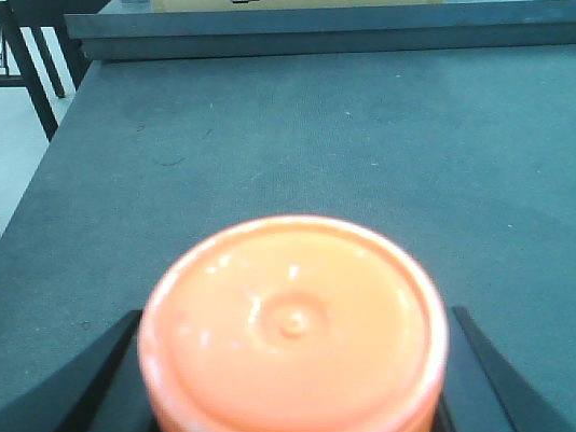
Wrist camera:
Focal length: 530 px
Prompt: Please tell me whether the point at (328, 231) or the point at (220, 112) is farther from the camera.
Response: The point at (220, 112).

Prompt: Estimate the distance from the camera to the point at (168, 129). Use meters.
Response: 0.729 m.

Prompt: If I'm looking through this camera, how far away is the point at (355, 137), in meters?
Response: 0.697 m.

